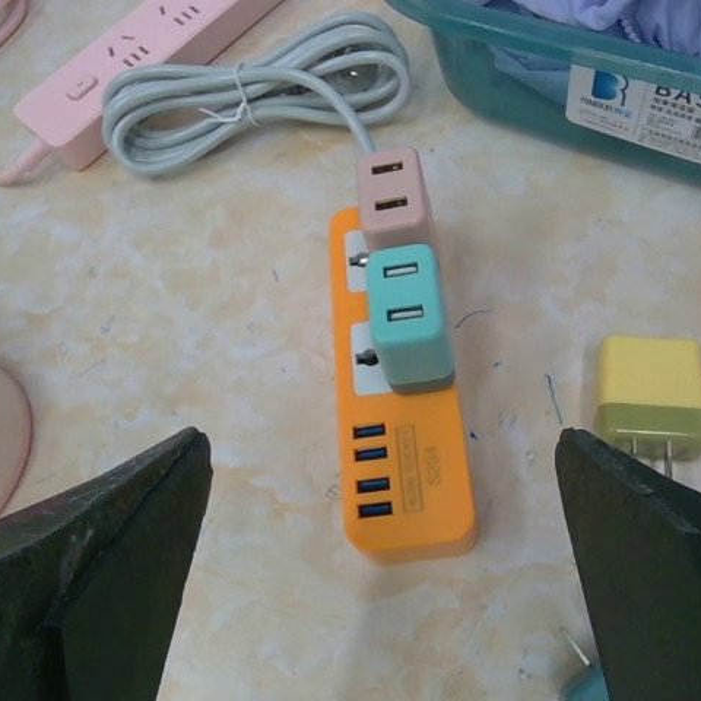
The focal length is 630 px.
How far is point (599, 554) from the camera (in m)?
0.120
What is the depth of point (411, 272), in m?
0.224
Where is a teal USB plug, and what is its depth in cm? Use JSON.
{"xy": [411, 336], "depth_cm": 21.2}
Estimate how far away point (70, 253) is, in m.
0.350
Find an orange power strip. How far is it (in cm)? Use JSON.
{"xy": [406, 485], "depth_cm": 23.6}
